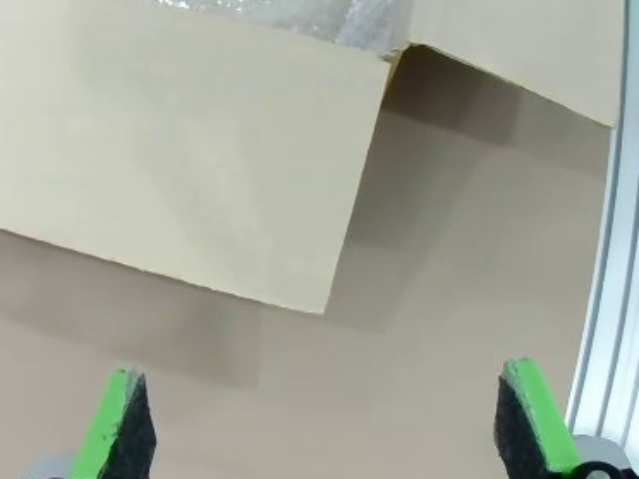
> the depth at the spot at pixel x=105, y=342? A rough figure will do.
~34 centimetres
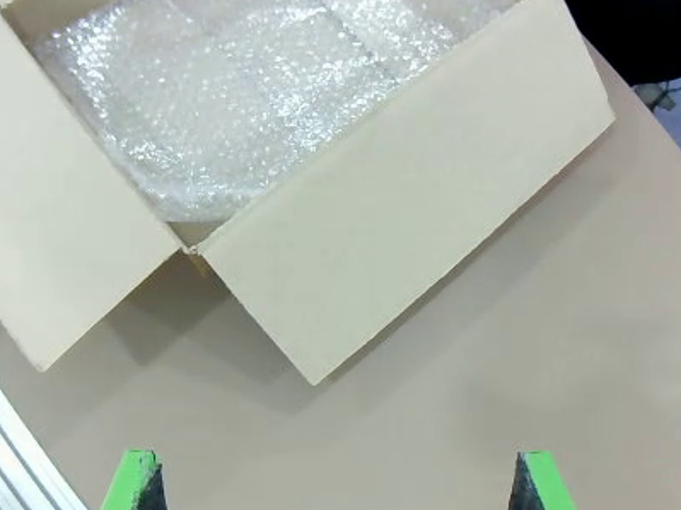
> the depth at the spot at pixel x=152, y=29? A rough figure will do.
~50 centimetres
